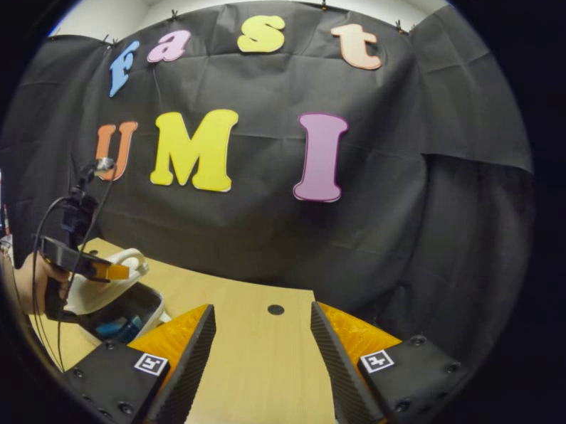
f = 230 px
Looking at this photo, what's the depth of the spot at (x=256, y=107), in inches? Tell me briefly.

The spot at (x=256, y=107) sits about 29.8 inches away.

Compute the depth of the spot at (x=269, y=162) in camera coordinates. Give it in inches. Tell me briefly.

Depth: 31.1 inches.

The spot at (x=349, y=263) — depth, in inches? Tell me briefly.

It's 34.0 inches away.

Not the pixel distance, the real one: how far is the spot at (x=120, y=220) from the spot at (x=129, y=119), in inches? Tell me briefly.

I'd say 21.0 inches.

